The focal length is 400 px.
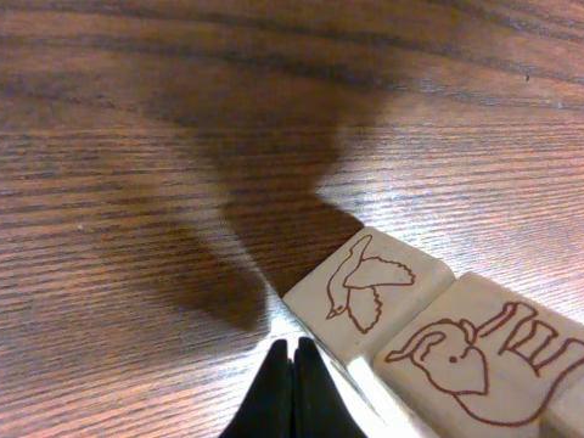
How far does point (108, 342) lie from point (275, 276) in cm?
4.0

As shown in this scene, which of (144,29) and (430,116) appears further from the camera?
(430,116)

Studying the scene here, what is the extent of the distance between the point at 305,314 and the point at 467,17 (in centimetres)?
9.0

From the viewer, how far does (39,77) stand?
0.225ft

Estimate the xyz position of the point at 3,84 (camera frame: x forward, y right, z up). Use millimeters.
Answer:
(67, -49, 23)

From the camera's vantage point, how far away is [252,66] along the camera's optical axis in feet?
0.273

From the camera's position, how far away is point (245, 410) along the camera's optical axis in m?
0.064

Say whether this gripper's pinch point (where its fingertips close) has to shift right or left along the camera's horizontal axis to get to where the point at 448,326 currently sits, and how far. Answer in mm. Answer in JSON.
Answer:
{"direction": "right", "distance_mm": 30}

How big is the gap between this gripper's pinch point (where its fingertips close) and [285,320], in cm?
1.2

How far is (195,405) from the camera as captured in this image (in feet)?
0.327

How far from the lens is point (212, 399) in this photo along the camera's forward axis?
102 mm

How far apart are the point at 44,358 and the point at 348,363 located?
0.062 meters

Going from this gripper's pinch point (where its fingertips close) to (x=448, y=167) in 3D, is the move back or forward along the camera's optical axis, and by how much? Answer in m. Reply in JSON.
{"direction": "forward", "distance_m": 0.021}

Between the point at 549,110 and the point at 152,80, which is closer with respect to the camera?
the point at 152,80

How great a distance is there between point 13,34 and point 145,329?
0.201 ft

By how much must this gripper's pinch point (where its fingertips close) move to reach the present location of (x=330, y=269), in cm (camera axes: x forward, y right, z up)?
(0.6, 0.9, 2.1)

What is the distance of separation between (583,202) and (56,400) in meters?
0.187

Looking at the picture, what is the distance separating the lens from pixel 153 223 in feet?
0.273

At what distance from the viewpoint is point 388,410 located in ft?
0.274

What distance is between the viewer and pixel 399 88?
10.1 centimetres

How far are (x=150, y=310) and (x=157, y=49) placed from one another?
5.5cm

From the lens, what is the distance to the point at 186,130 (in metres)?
0.081

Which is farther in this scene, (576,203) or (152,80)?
(576,203)

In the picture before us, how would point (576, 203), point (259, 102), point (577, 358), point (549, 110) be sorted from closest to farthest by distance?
point (577, 358) < point (259, 102) < point (549, 110) < point (576, 203)

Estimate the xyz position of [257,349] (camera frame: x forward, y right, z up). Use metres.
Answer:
(0.104, -0.009, -0.034)

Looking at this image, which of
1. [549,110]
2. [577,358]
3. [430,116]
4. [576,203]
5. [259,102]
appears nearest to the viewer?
[577,358]

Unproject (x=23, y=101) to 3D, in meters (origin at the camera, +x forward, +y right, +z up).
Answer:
(0.068, -0.047, 0.020)
